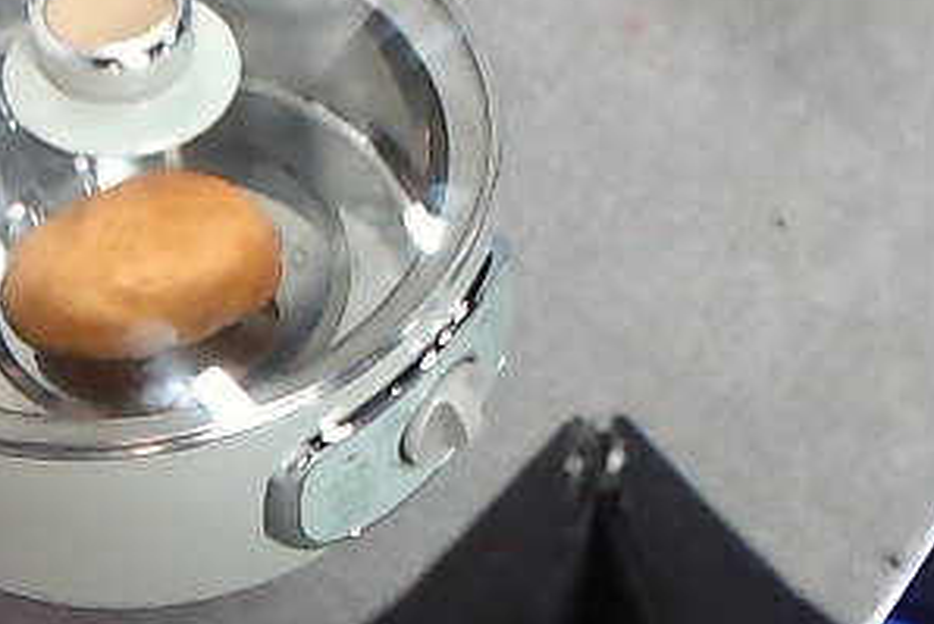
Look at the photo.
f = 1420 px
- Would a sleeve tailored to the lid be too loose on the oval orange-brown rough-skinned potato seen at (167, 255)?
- yes
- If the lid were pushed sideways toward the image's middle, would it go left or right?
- right
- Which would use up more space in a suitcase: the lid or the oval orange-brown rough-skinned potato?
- the lid
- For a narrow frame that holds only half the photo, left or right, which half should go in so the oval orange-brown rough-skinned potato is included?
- left
